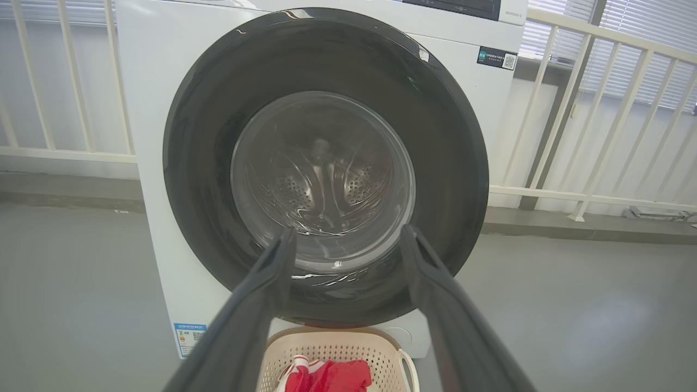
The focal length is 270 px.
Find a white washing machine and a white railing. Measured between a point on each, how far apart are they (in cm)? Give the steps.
White washing machine: pixel (316, 106), depth: about 41.4 cm
White railing: pixel (560, 22), depth: about 116.0 cm
Difference in the image plane: about 121.1 cm
Depth difference = 116.0 - 41.4 = 74.6 cm
Distance = sqrt(difference in the image plane^2 + depth difference^2) = sqrt(121.1^2 + 74.6^2) = 142.2 cm
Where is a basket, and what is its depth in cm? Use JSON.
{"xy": [337, 346], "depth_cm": 57.8}
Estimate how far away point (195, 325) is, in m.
0.55
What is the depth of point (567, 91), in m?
1.33
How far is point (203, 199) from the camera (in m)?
0.42
